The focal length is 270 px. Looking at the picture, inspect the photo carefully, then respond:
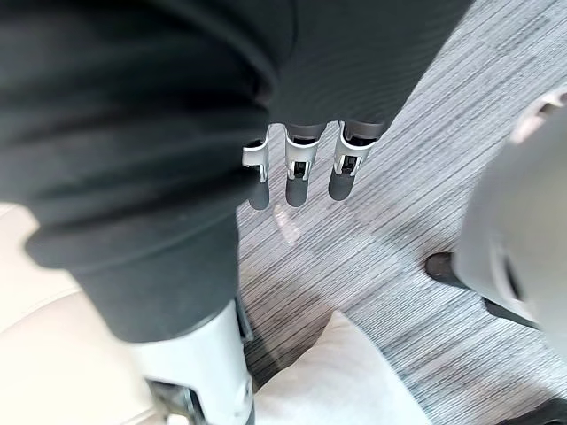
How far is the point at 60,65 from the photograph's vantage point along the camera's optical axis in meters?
0.037

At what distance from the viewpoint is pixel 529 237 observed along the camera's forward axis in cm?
15.1

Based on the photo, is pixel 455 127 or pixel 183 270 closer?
pixel 183 270

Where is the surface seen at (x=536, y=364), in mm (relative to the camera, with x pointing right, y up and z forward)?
(449, -244, 451)

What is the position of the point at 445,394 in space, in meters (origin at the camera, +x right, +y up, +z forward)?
(0.307, -0.312, 0.484)

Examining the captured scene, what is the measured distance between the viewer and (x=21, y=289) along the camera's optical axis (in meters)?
0.381

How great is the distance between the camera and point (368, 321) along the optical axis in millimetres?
551

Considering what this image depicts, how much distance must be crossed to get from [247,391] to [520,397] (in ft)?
2.004

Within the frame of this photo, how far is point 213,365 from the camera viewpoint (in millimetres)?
73

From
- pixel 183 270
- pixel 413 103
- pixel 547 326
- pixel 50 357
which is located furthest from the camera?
pixel 413 103

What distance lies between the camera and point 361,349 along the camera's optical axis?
1.555 feet

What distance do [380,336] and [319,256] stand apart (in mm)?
202

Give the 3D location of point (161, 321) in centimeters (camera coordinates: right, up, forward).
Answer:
(-2.7, -2.4, 6.4)

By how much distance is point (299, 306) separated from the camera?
0.608 metres

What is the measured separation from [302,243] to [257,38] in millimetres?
595

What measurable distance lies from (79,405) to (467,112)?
2.731 feet

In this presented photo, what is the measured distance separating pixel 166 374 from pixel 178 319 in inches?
0.71

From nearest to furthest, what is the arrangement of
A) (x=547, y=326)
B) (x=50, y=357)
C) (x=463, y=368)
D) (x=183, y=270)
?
(x=183, y=270), (x=547, y=326), (x=50, y=357), (x=463, y=368)

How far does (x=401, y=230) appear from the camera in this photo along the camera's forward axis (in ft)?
1.859

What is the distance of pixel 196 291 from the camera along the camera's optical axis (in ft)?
0.213

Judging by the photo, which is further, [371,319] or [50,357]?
[371,319]

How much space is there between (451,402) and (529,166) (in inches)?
20.24
